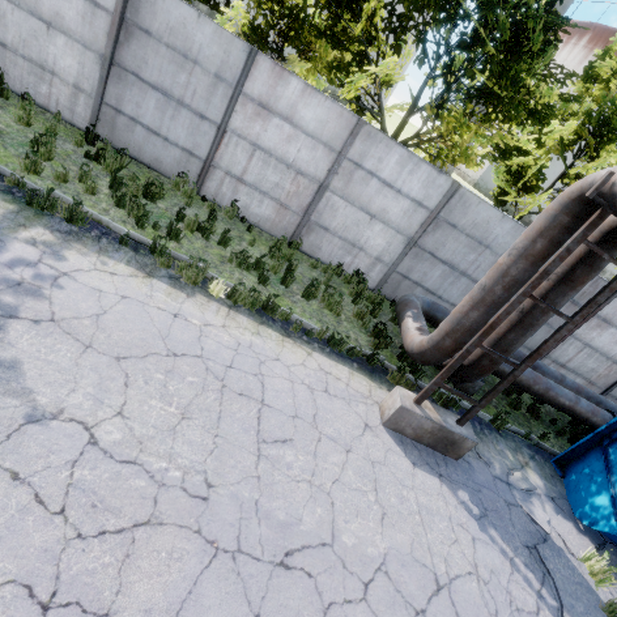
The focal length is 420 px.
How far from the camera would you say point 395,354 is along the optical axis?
33.4 ft

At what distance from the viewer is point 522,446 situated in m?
9.92

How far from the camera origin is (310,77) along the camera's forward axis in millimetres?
14294

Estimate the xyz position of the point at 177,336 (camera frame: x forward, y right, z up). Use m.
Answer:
(6.66, -2.11, -0.47)

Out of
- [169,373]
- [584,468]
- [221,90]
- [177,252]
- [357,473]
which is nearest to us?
[169,373]

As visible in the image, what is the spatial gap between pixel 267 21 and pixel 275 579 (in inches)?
506

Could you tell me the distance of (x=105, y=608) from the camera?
349 cm

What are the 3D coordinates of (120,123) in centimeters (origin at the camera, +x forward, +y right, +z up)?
(1066, -471, 461)

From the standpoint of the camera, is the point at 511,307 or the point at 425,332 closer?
the point at 511,307

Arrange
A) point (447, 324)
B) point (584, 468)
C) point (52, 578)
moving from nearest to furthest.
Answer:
point (52, 578) < point (447, 324) < point (584, 468)

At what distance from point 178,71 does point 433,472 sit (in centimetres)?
1034

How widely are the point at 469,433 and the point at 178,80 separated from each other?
1015cm

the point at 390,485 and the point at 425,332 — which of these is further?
the point at 425,332

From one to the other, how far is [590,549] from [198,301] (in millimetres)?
8819

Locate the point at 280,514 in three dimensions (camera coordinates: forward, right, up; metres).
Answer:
(5.10, -0.35, -2.58)

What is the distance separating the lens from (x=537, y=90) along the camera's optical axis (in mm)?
12024

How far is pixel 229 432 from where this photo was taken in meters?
5.70

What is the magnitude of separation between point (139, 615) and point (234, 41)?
1068 centimetres

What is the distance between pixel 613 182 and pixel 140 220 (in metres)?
7.94

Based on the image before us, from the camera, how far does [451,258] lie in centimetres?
1191

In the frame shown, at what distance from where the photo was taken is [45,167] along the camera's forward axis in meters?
8.53

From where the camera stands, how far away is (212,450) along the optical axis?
532cm

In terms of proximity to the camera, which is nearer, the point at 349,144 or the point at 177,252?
the point at 177,252
